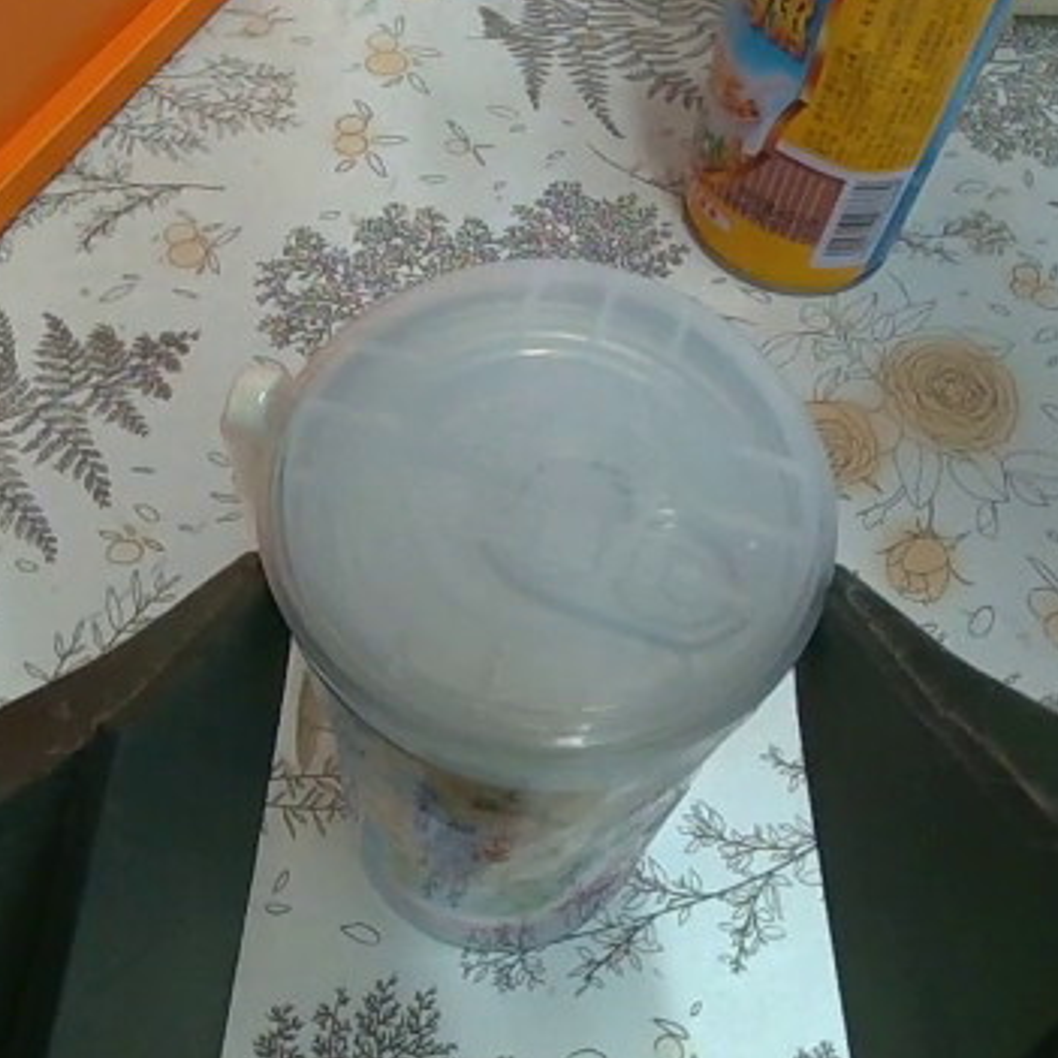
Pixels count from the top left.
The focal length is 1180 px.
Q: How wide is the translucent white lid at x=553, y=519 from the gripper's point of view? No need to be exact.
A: ~7 cm.
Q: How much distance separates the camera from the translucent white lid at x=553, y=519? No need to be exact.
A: ~13 cm.
